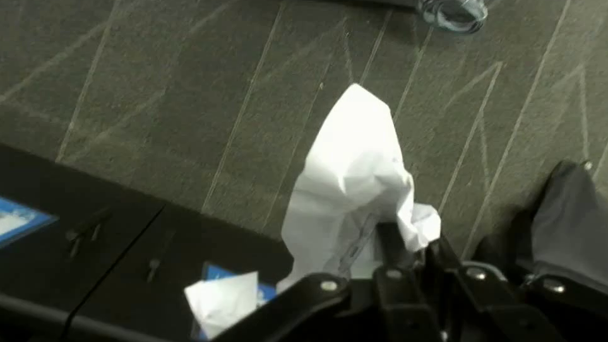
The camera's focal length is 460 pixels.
**Question:** Depth of the paper at pixel (354, 156) from the viewer? In millimetres, please. No need to be exact.
**Answer:** approximately 156 mm

**Question:** Measure how much further back the spot at (242, 21) is relative to the spot at (405, 246). In millimetres, please. No need to be exact.
**Answer:** approximately 872 mm

**Question:** how far away is the spot at (407, 60) from the camera in this shot
In millimetres, please. No need to be exact.
**Answer:** approximately 1095 mm

**Question:** How far is the spot at (547, 95) from the paper at pixel (354, 156)? In millimetres, please. No need to be exact.
**Answer:** approximately 1197 mm

**Question:** Distance of the spot at (547, 95) from camera < 600 mm? (Y/N)
**Answer:** N

